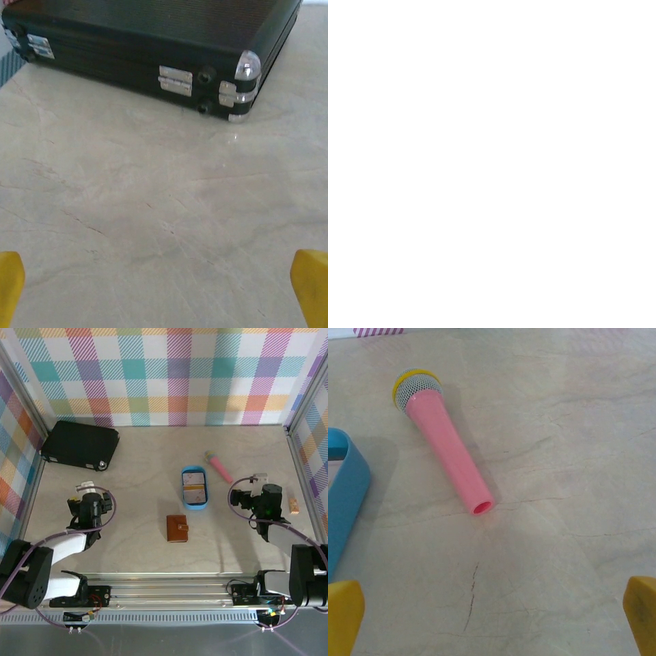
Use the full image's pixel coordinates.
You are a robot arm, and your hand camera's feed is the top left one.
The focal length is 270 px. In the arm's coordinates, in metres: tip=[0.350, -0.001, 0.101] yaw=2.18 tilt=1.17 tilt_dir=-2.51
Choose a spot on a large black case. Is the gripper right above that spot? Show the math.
Large black case: pixel (144, 41)
Spot straight below the gripper: (163, 318)
Offset right in the image ≈ -0.008 m
Offset up in the image ≈ 0.200 m
Image right, in the arm's axes = (cos(yaw), sin(yaw)) = (cos(2.18), sin(2.18)) = (-0.572, 0.820)
Image up, in the arm's axes = (-sin(yaw), cos(yaw)) = (-0.820, -0.572)
Move = offset right × image right + offset up × image up = -0.008 × (-0.572, 0.820) + 0.200 × (-0.820, -0.572) = (-0.159, -0.121) m
New position = tip + move = (0.350, -0.001) + (-0.159, -0.121) = (0.191, -0.122) m
Distance to move = √((-0.159)² + (-0.121)²) = 0.200 m
Lined up (within 0.02 m)? 0.200 ≥ 0.02, so no
